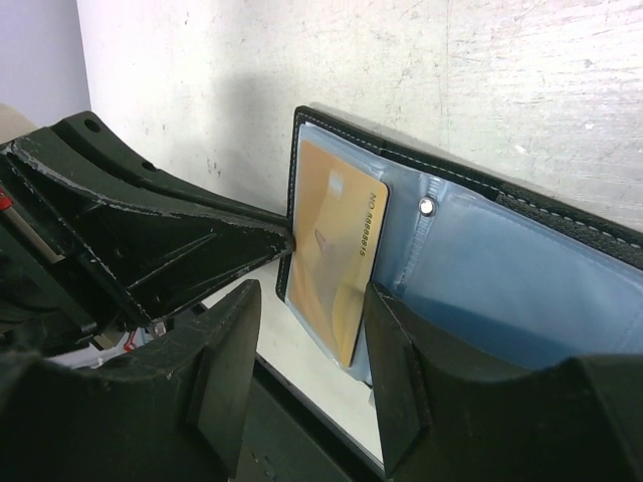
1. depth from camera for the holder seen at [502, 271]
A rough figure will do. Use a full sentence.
The estimated depth of the holder seen at [502, 271] from the camera is 11 cm.
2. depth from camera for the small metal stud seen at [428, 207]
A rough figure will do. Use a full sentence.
The estimated depth of the small metal stud seen at [428, 207] from the camera is 12 cm.
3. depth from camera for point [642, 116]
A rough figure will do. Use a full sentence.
The estimated depth of point [642, 116] from the camera is 9 cm.
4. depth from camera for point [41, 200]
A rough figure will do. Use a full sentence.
The estimated depth of point [41, 200] from the camera is 16 cm.
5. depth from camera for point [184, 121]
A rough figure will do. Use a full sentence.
The estimated depth of point [184, 121] from the camera is 30 cm.
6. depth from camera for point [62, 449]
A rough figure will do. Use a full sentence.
The estimated depth of point [62, 449] from the camera is 4 cm.
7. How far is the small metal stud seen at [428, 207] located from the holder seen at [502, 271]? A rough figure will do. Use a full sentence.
The distance separating the small metal stud seen at [428, 207] and the holder seen at [502, 271] is roughly 3 cm.
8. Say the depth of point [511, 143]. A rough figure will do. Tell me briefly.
The range from the camera to point [511, 143] is 11 cm.
